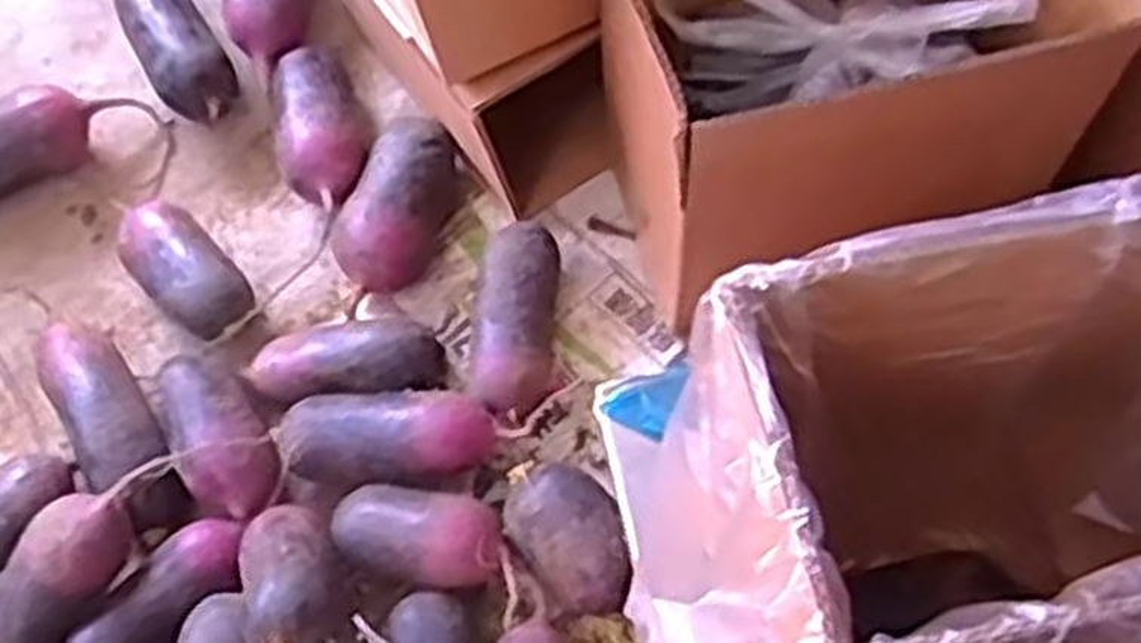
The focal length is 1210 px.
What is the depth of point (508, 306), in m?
0.791
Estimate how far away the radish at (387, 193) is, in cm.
85.7
